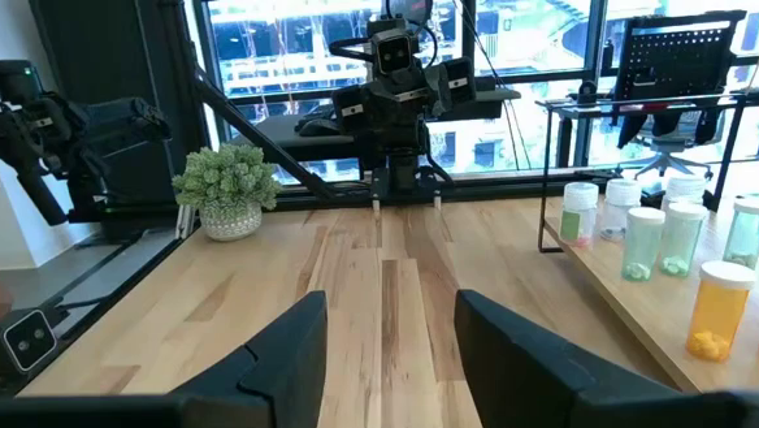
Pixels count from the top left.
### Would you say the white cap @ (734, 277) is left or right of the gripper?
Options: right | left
right

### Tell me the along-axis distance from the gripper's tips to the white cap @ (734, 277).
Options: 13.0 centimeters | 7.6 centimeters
13.0 centimeters

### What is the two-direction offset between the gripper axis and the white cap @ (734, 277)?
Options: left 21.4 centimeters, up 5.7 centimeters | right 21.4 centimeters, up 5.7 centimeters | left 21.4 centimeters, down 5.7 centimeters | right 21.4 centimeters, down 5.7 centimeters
right 21.4 centimeters, down 5.7 centimeters

